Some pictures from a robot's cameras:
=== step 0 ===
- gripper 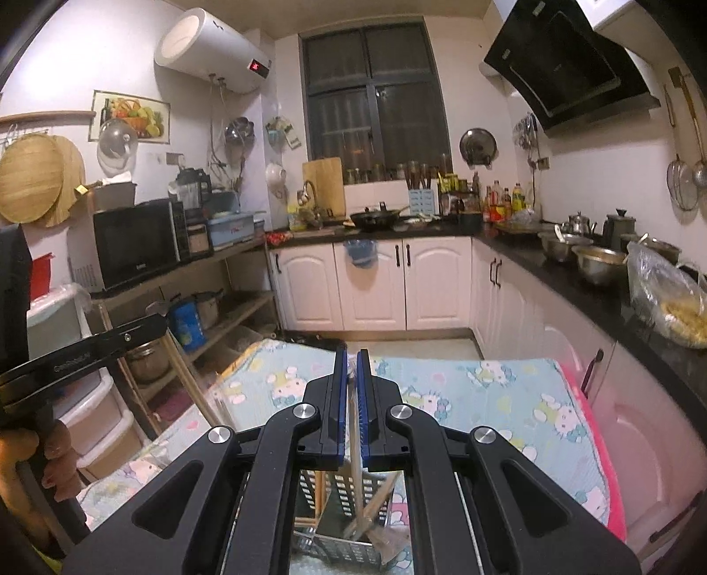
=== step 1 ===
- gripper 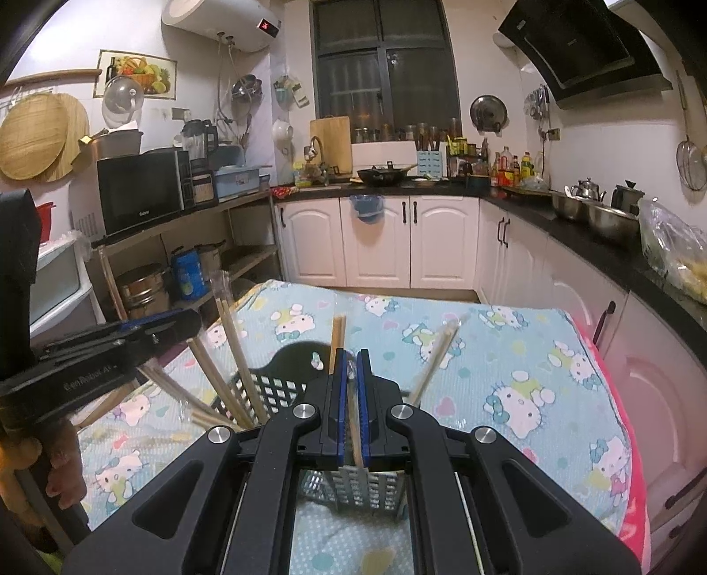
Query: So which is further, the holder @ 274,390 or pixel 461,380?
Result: Pixel 461,380.
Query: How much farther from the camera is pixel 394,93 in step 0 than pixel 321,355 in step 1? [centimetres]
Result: 157.4 cm.
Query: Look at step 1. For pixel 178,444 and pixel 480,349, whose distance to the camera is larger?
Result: Pixel 480,349.
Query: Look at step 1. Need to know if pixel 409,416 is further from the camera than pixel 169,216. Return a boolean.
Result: False
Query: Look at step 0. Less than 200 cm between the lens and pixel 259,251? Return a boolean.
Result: True
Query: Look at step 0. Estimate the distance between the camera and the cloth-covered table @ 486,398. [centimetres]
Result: 43.8 cm.
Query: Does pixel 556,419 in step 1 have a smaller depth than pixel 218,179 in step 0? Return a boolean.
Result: True
